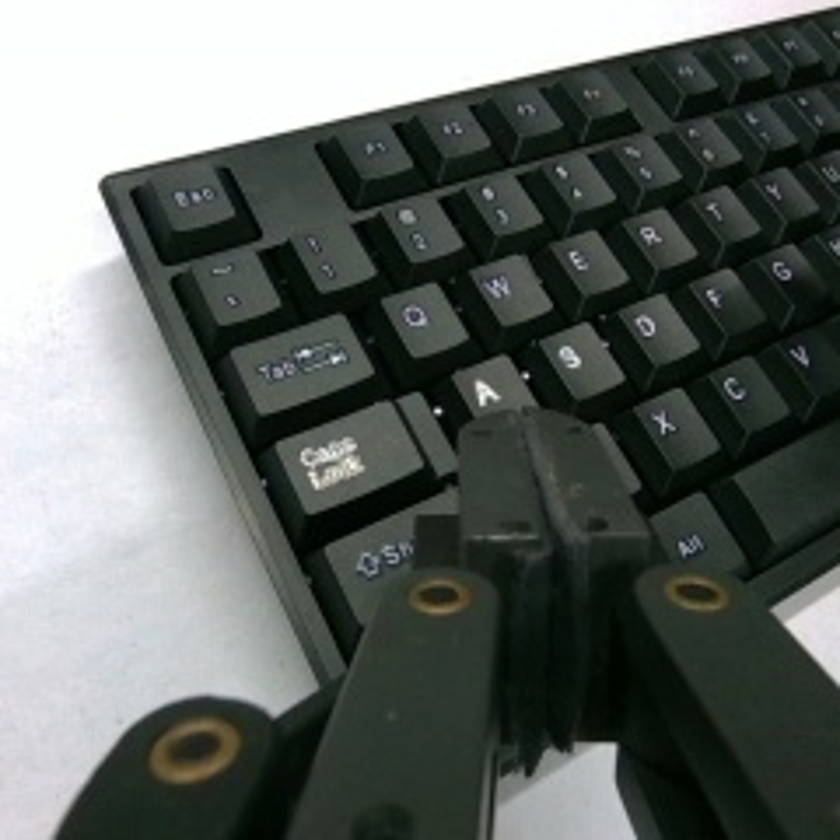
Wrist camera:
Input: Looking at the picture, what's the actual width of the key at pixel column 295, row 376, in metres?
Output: about 0.017 m
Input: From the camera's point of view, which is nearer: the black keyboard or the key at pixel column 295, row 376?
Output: the key
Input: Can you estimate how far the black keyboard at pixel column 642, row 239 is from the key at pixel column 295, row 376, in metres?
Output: about 0.079 m
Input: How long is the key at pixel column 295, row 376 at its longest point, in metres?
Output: about 0.025 m
